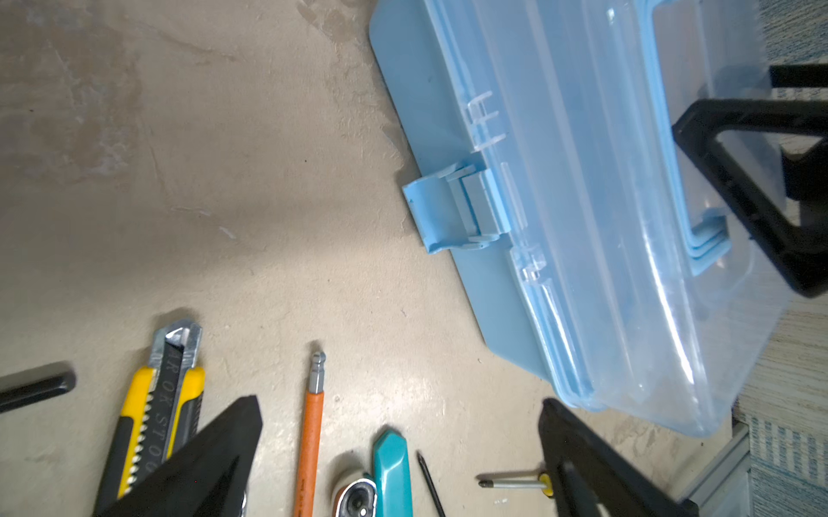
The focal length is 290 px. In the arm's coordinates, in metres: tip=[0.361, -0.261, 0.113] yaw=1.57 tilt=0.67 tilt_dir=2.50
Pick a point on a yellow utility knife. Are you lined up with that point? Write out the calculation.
Yellow utility knife: pixel (156, 426)
Where the gripper would land if lowered vertically: (328, 345)
Gap right in the image: about -0.082 m
Gap up in the image: about -0.024 m
Image right, in the arm's axes = (cos(yaw), sin(yaw)) = (cos(1.57), sin(1.57)) = (0.001, 1.000)
Image up, in the arm's axes = (-sin(yaw), cos(yaw)) = (-1.000, 0.001)
Move = gap right * image right + gap up * image up = -0.082 * (0.001, 1.000) + (-0.024) * (-1.000, 0.001) = (0.024, -0.082) m
New position = tip + move = (0.361, -0.261) + (0.024, -0.082) = (0.385, -0.343) m
Distance to move = sqrt(0.024^2 + (-0.082)^2) = 0.085 m
Lined up (within 0.02 m)? 0.085 >= 0.02, so no
